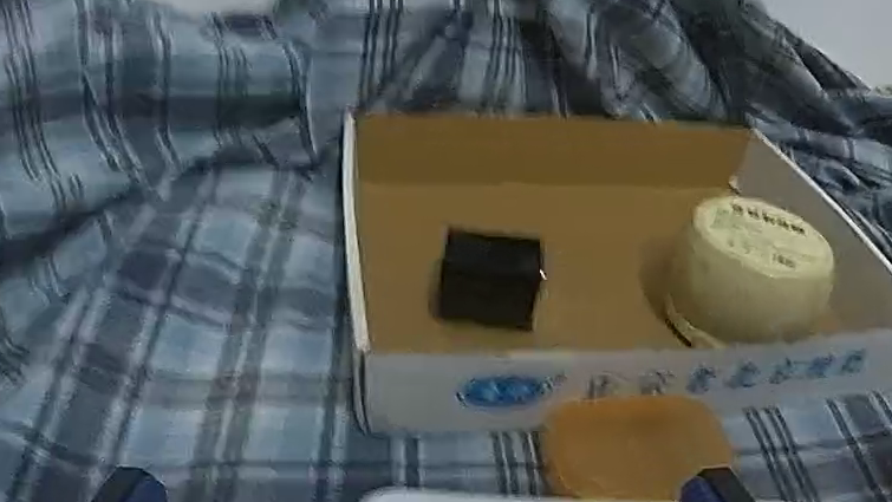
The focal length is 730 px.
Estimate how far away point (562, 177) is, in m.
0.398
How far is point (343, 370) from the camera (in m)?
0.275
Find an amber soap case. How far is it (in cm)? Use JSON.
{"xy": [631, 447], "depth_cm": 22.9}
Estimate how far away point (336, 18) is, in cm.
34.1
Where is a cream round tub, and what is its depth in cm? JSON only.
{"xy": [750, 274], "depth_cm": 26.2}
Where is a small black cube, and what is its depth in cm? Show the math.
Position in the image: (486, 279)
Opposite edges: (437, 274), (541, 286)
Size in pixels = √((541 − 437)² + (286 − 274)²) = 105 px
True size ≈ 4.1 cm
Depth = focal length × true size / size in pixels = 730 × 4.1 / 105 = 28.5 cm
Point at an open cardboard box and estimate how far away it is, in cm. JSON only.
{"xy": [663, 385], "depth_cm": 24.5}
